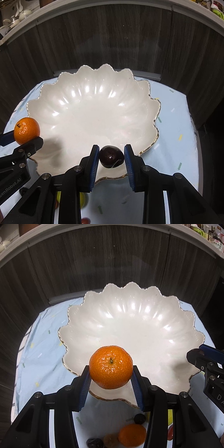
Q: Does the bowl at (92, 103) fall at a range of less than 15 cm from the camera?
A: no
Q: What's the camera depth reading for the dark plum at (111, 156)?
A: roughly 10.9 cm
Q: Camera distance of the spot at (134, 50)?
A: roughly 39.4 cm
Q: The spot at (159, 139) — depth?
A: roughly 20.4 cm
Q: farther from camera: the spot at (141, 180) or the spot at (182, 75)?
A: the spot at (182, 75)
